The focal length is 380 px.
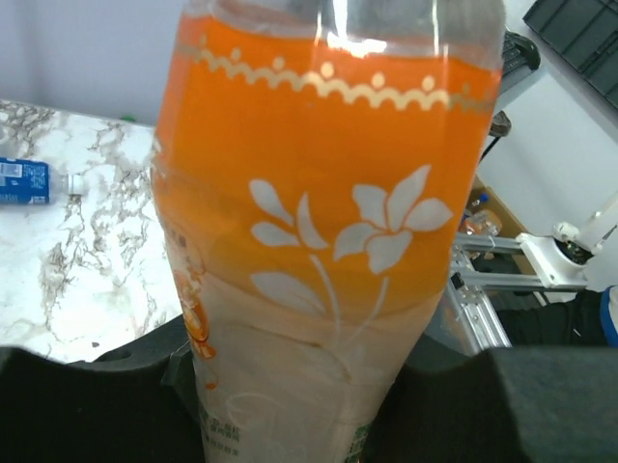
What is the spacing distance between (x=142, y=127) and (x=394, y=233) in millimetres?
810

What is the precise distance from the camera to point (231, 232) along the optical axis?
0.202 feet

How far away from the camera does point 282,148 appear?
0.184 ft

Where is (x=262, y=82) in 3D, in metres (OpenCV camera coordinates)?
(-0.007, -0.022, 0.055)

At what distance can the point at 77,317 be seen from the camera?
0.501 metres

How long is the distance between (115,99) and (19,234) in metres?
0.353

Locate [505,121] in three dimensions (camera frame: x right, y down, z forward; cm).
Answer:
(95.6, -57.1, 185.8)

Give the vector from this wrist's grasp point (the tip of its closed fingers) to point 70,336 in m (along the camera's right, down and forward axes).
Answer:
(-0.307, 0.111, 0.335)

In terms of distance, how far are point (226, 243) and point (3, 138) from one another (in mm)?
754

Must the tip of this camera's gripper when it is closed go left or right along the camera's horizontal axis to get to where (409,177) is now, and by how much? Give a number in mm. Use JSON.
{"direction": "right", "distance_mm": 22}

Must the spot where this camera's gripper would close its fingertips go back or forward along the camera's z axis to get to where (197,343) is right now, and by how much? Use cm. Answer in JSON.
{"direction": "back", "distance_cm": 7.6}

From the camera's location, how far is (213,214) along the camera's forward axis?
0.061m

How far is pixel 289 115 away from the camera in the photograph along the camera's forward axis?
5.5 cm

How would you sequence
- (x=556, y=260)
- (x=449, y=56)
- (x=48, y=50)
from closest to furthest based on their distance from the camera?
1. (x=449, y=56)
2. (x=48, y=50)
3. (x=556, y=260)

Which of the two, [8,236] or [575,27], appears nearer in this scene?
[8,236]

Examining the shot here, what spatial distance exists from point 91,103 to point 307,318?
0.869 meters

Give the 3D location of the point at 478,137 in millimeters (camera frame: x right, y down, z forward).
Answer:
(26, -16, 59)

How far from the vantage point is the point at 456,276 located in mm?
810

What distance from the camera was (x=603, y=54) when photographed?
184.2cm

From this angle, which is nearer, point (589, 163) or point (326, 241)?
point (326, 241)

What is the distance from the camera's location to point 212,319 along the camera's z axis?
6.8 centimetres

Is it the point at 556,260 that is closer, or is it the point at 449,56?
the point at 449,56

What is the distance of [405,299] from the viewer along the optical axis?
2.54 inches

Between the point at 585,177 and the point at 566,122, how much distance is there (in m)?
0.317

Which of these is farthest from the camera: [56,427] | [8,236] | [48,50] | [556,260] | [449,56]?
[556,260]

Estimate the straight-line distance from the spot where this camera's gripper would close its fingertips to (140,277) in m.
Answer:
0.491

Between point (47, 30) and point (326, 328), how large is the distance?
81.8 cm
